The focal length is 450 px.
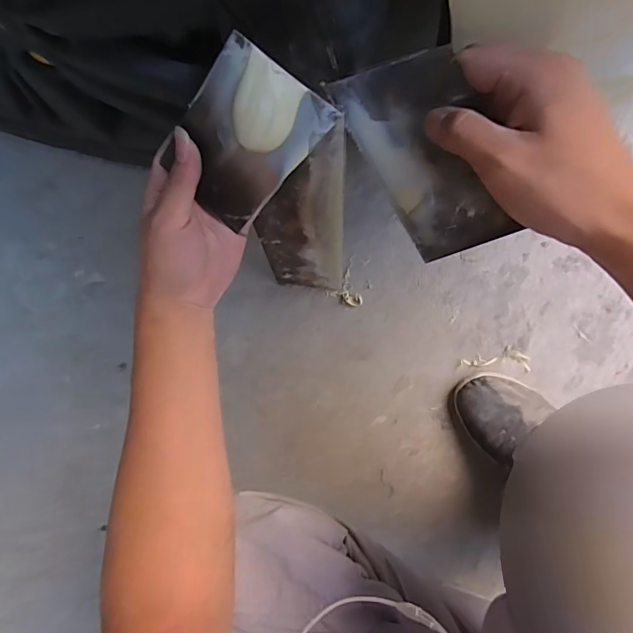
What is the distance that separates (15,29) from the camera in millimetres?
358

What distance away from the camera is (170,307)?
0.323m

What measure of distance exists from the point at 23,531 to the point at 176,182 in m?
0.631

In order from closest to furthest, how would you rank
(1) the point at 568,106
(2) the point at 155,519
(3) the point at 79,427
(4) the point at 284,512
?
(1) the point at 568,106
(2) the point at 155,519
(4) the point at 284,512
(3) the point at 79,427

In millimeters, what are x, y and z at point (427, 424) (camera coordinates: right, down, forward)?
(149, 146, 603)

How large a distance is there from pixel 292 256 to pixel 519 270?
0.307 meters

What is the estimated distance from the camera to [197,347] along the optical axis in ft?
1.094

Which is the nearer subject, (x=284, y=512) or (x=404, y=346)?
(x=284, y=512)

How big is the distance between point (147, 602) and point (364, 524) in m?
0.388

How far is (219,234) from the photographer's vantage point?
0.346 meters

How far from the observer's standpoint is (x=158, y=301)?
12.68 inches

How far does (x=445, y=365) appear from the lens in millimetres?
602

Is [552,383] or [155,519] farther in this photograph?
[552,383]

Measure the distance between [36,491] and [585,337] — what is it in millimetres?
793

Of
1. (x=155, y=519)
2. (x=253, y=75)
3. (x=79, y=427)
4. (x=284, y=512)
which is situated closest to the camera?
(x=253, y=75)

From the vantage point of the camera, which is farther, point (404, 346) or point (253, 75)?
point (404, 346)

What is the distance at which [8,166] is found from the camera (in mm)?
653

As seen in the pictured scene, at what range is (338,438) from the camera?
61.3cm

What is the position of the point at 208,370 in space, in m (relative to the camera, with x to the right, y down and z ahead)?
(-0.083, 0.041, 0.341)

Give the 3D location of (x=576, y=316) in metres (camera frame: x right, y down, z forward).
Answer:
(0.339, 0.001, 0.583)

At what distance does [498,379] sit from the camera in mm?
572

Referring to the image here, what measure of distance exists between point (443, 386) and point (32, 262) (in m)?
0.636

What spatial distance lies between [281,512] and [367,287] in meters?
0.328
